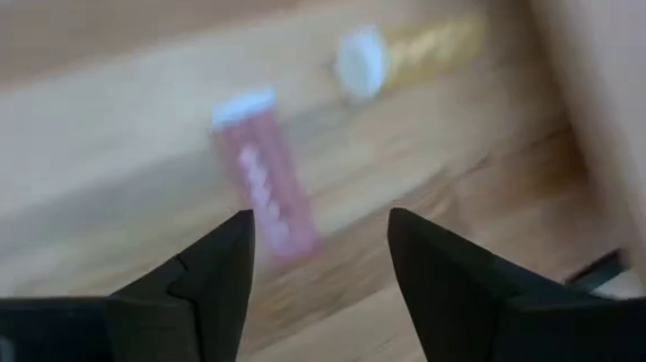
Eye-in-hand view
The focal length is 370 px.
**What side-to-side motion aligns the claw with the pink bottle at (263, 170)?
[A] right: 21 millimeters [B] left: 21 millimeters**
B

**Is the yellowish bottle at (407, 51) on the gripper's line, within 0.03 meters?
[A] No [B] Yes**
A

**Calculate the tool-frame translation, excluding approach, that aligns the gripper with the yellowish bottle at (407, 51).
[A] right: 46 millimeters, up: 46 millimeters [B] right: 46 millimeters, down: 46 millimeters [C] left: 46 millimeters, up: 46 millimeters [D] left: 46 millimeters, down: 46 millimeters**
A

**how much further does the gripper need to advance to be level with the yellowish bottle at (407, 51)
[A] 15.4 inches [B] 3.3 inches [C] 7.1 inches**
B

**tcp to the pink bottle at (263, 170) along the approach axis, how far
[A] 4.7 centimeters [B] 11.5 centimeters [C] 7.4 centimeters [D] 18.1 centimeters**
A

